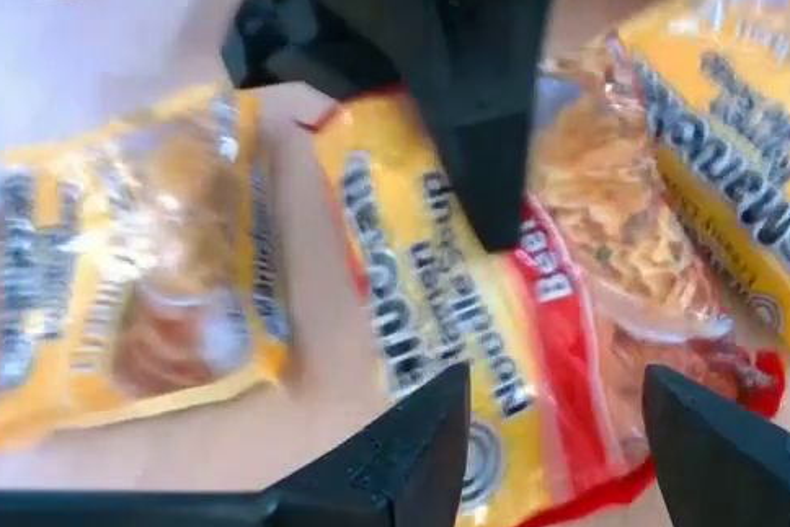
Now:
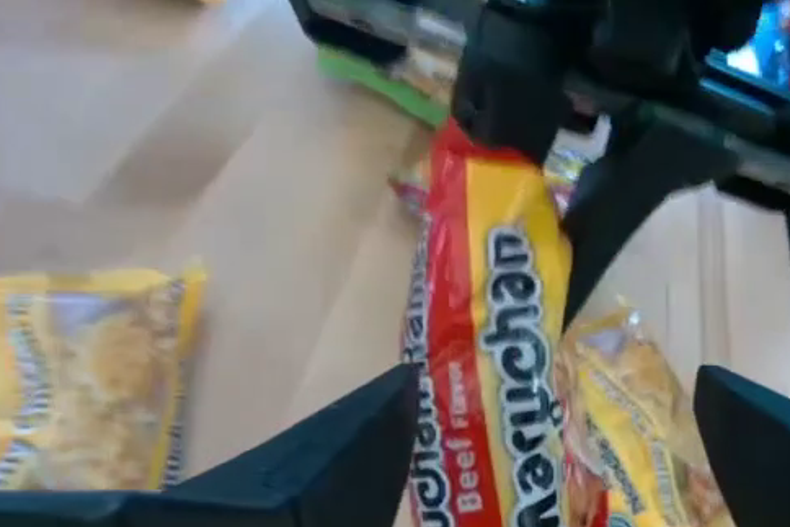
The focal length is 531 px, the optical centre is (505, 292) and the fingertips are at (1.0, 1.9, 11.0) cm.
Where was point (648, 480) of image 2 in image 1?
out of view
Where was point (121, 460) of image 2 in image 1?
[200, 259]
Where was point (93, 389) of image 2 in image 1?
[166, 200]
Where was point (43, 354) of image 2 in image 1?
[124, 180]
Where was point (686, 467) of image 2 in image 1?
out of view
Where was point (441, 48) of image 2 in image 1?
out of view
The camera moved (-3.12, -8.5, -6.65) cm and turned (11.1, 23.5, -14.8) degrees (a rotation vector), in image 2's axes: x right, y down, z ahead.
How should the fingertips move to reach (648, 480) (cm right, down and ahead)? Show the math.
Match in image 1: out of view, so can't triangulate
Estimated depth ≈ 26.8 cm
Right of the camera = (x - centre x) * depth / focal length = (648 - 505) * 26.8 / 531 = 7.2 cm
Down from the camera = (y - centre y) * depth / focal length = (480 - 292) * 26.8 / 531 = 9.5 cm
Offset = (right, down, depth) - fingertips = (7.2, 9.5, 26.8) - (1.0, 1.9, 11.0) = (6.2, 7.6, 15.8) cm
Between the fingers? no
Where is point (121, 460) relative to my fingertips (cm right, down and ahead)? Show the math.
Match in image 1: (200, 259)
Lens distortion: small
Without the rotation = (200, 259) rotated by (-11.1, -23.5, 14.8) degrees = (-184, 224)
Disparity in x = -184 - 121 = -305 px
Pixels from centre = -184 - 505 = -689 px
Depth = (focal length * move right - pixels from centre * move ahead) / disparity = (531 * (-3.12) - (-689) * (-6.65)) / (-305) = (-1656.72 - 4581.85) / (-305) = -6238.57 / (-305) = 20.5 cm
Right of the camera ≈ -15.1 cm
Down from the camera ≈ 6.6 cm
Offset = (right, down, depth) - fingertips = (-15.1, 6.6, 20.5) - (1.0, 1.9, 11.0) = (-16.1, 4.7, 9.5) cm
Between the fingers? no
